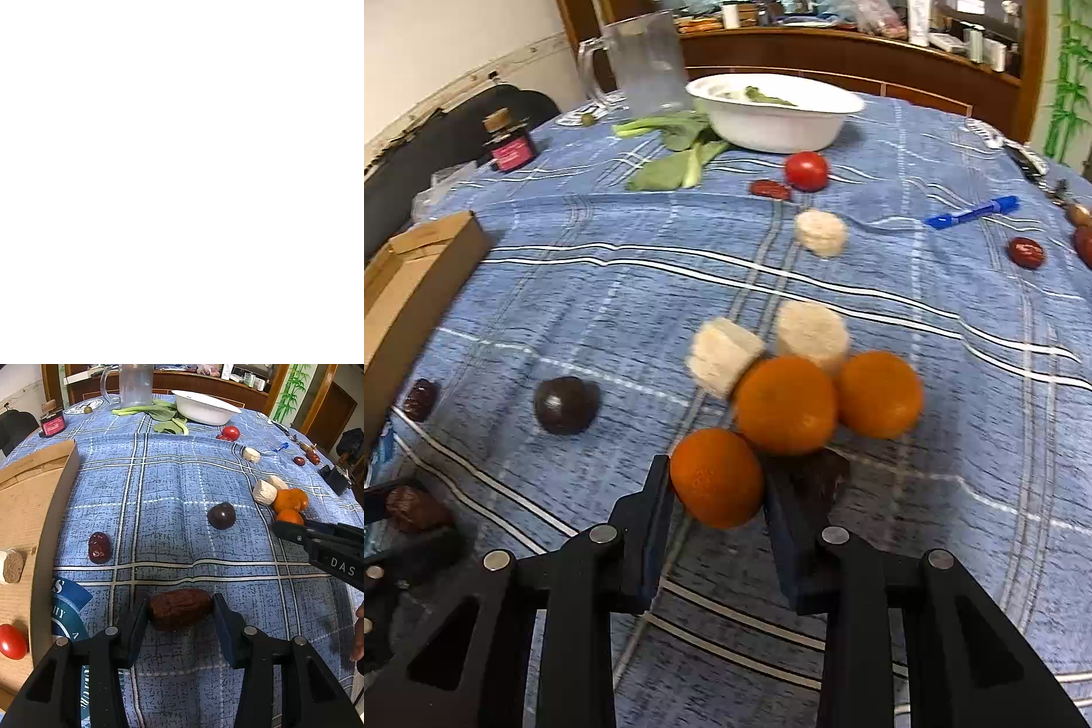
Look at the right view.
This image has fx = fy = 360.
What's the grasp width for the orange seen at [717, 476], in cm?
About 2.7 centimeters.
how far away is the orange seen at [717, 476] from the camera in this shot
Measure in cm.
Looks like 10.1 centimeters.
